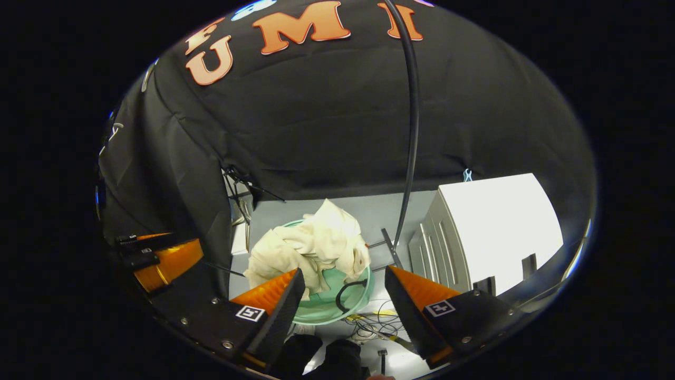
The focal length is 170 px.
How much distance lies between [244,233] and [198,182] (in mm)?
527

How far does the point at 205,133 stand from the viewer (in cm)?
65.5

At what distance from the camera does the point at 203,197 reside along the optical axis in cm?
86.9

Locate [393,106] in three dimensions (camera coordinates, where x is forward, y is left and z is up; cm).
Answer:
(63.2, -24.4, 44.3)

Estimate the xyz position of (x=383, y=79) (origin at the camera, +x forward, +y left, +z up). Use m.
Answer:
(0.528, -0.181, 0.532)

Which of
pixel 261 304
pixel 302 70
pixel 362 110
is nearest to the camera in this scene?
pixel 261 304

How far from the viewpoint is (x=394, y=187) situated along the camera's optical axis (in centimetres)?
107.3

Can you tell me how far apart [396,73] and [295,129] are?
551 millimetres

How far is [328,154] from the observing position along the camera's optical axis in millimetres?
881

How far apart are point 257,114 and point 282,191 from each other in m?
0.627

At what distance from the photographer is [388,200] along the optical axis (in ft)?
3.652

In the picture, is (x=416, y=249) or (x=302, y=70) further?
(x=416, y=249)

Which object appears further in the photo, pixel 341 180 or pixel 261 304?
pixel 341 180

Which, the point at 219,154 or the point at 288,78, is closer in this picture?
the point at 288,78

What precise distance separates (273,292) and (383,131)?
824mm

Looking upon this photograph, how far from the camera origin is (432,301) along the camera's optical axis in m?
0.070

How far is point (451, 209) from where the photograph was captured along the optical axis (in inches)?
15.32

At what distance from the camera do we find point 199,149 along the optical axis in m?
0.654

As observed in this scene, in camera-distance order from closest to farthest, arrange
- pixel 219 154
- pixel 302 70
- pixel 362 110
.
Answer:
1. pixel 302 70
2. pixel 362 110
3. pixel 219 154

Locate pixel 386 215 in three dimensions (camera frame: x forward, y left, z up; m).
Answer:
(1.059, -0.306, -0.157)

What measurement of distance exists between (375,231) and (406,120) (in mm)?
742

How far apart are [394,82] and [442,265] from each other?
31.97 inches

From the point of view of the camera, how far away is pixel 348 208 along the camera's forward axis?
3.661 feet
